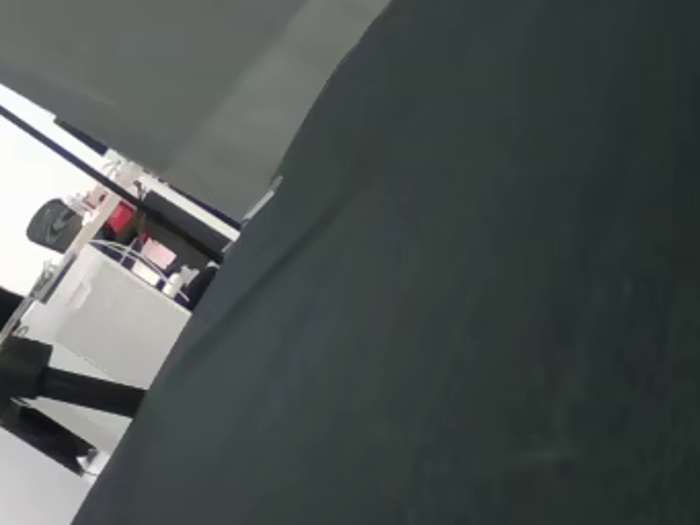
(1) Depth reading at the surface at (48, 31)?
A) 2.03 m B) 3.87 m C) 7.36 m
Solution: A
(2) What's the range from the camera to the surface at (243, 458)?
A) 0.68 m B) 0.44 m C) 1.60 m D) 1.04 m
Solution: B
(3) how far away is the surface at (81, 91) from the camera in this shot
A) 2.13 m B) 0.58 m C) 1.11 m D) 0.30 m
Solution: A
